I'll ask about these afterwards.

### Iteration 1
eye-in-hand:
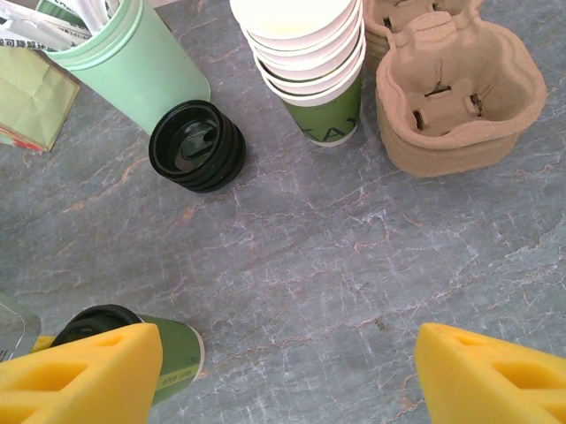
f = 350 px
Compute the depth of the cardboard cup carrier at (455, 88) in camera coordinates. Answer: around 291mm
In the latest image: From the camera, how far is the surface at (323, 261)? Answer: around 338mm

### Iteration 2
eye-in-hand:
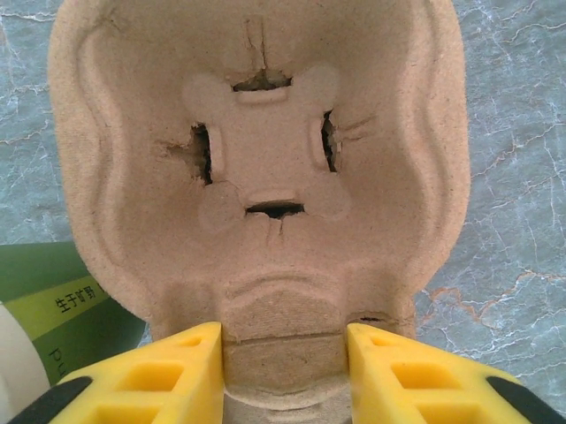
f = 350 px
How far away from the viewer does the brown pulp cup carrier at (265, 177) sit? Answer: around 121mm
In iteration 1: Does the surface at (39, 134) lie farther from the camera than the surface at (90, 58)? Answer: yep
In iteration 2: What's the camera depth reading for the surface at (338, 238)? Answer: around 101mm
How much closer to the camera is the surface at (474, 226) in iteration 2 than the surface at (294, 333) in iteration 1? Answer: 143mm
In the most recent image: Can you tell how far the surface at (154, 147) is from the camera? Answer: around 100mm
